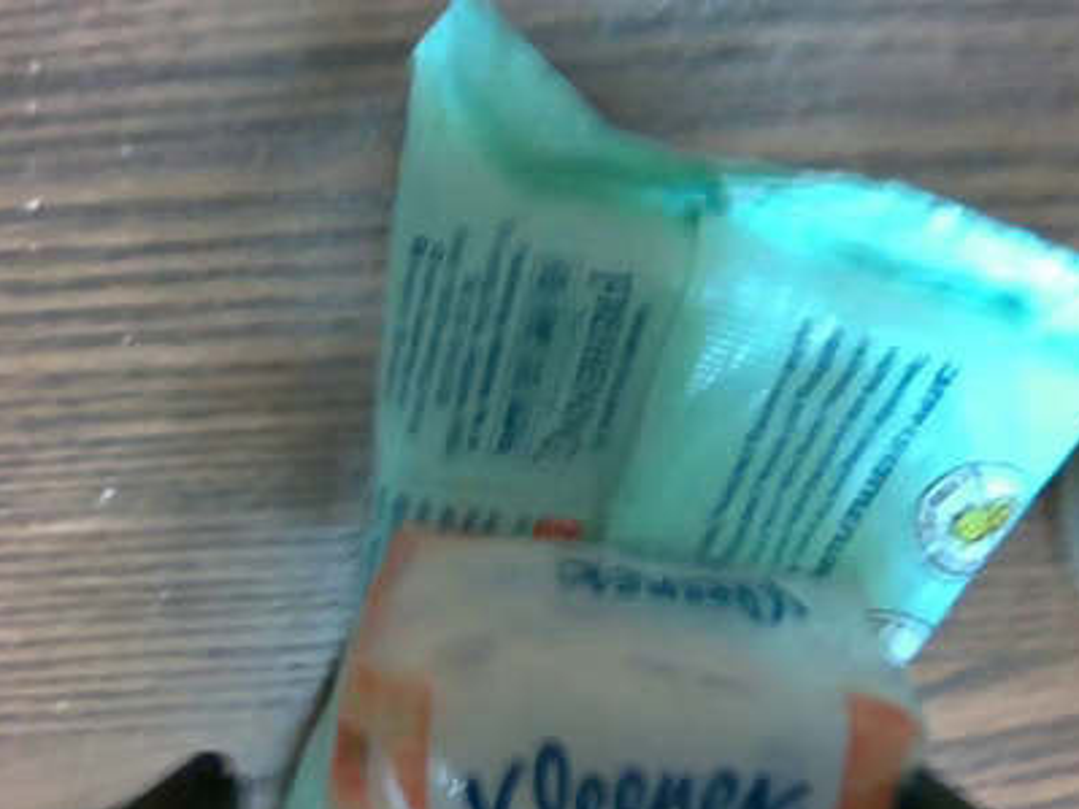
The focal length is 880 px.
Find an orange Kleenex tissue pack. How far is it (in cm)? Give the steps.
Position in the image: (626, 753)
Endpoints: (335, 749), (893, 796)
Size in pixels = √((893 − 335)² + (796 − 749)²) = 560 px
Physical size ≈ 4.9 cm
Depth = focal length × physical size / size in pixels = 880 × 4.9 / 560 = 7.7 cm
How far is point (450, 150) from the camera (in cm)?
8.9
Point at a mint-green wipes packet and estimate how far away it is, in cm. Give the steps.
Position in the image: (745, 363)
Endpoints: (390, 270), (1039, 487)
Size in pixels = √((1039 − 390)² + (487 − 270)²) = 684 px
Physical size ≈ 7.5 cm
Depth = focal length × physical size / size in pixels = 880 × 7.5 / 684 = 9.6 cm
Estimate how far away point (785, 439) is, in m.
0.09
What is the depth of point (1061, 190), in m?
0.10
